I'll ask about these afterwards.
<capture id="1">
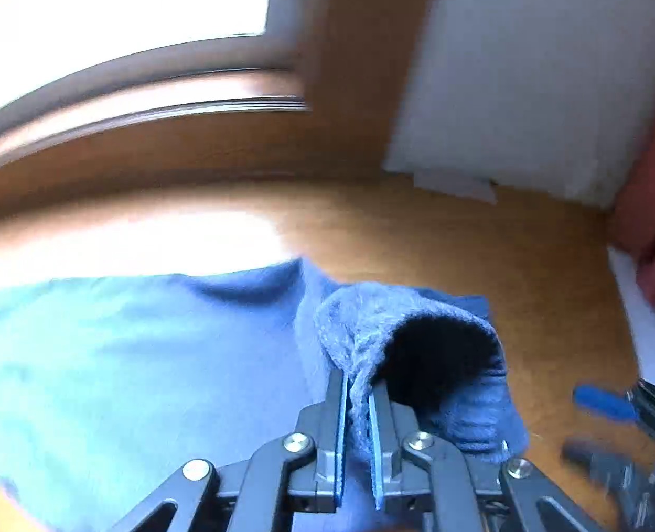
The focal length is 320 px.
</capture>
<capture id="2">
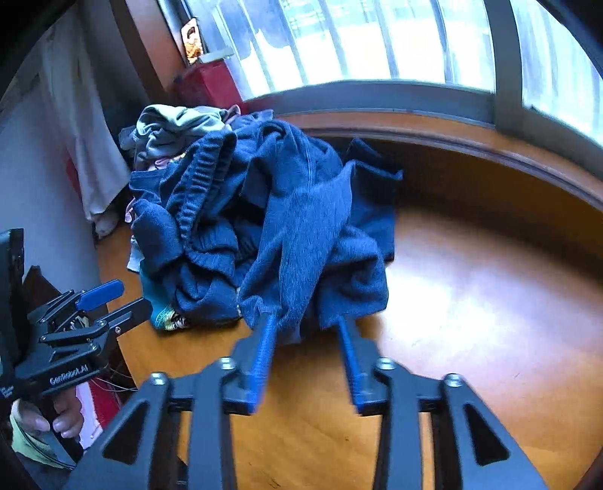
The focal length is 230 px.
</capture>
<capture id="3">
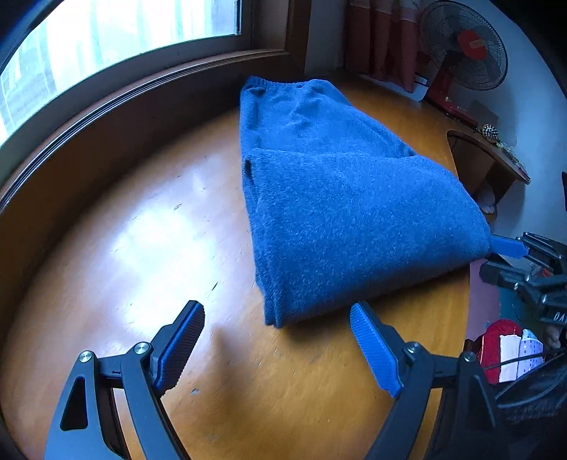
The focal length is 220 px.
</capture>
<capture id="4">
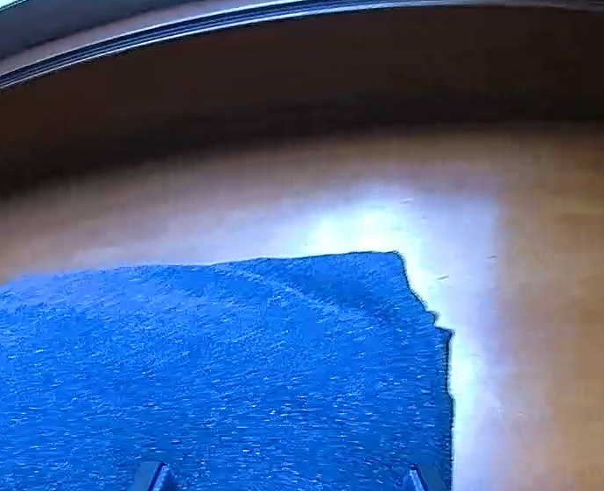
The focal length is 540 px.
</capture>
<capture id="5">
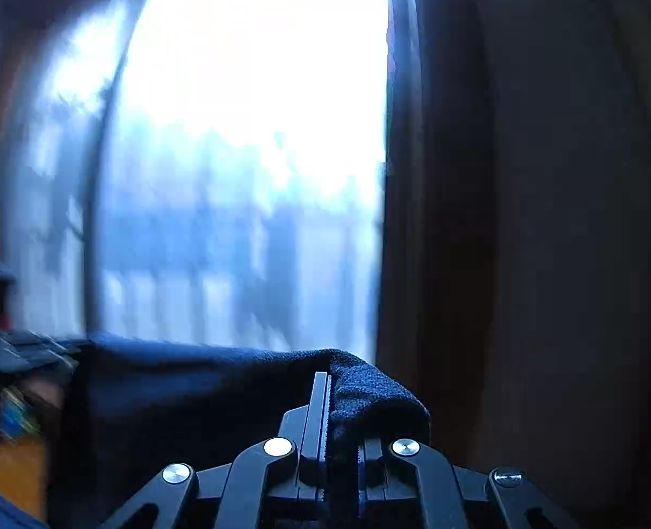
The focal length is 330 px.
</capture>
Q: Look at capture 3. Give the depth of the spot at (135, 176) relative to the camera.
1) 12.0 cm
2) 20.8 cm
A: 2)
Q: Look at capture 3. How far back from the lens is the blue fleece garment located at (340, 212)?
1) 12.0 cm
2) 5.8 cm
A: 1)
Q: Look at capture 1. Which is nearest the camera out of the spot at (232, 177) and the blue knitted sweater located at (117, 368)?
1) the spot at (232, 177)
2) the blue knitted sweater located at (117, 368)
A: 2)
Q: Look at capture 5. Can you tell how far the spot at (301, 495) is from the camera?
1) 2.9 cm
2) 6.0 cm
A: 2)
